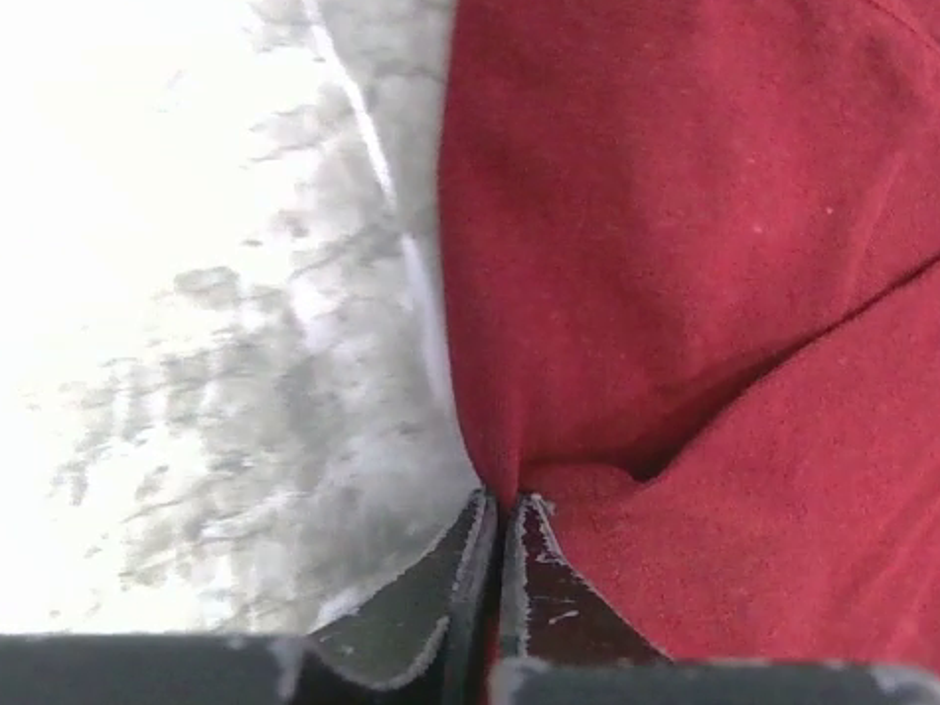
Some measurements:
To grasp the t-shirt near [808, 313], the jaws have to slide right.
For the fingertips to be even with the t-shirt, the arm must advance 4.5 centimetres.
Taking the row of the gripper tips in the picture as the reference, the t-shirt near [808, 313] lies above it.
